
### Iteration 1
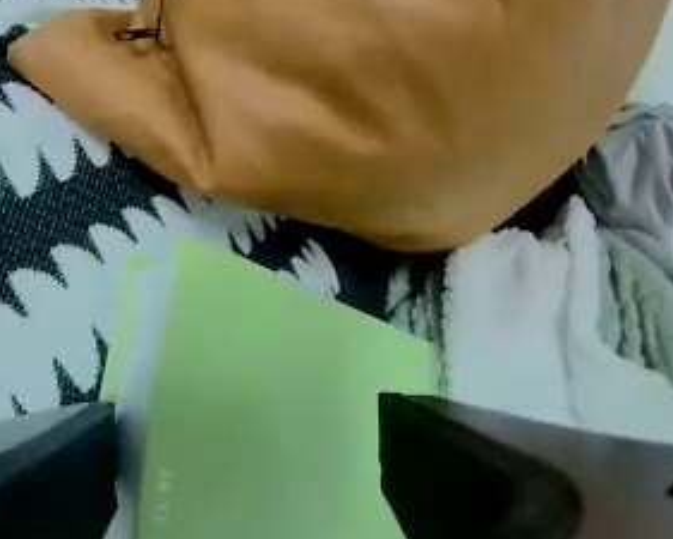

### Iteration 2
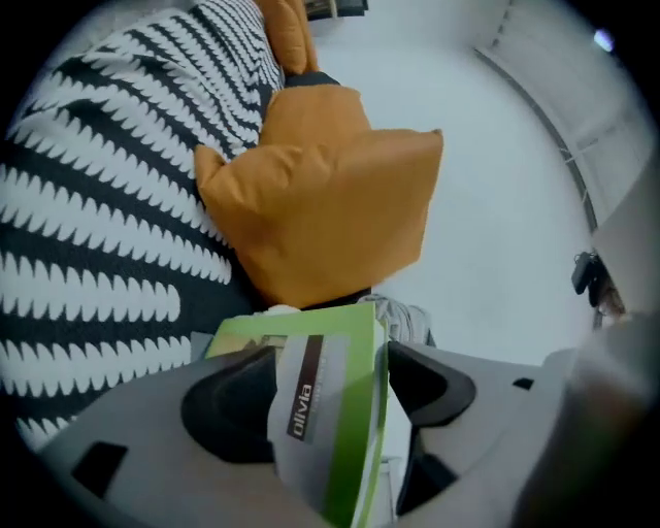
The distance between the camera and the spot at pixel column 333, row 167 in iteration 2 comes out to 0.17 m.
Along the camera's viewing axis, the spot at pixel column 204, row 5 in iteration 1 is 0.09 m out.
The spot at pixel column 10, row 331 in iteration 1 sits 0.08 m from the camera.
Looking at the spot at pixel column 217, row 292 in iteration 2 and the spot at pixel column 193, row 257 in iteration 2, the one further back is the spot at pixel column 217, row 292 in iteration 2.
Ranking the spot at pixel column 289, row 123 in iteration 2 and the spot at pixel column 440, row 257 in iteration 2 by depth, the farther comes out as the spot at pixel column 440, row 257 in iteration 2.
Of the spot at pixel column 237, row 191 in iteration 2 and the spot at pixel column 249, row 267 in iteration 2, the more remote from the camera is the spot at pixel column 249, row 267 in iteration 2.
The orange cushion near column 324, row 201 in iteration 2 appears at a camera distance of 0.19 m.
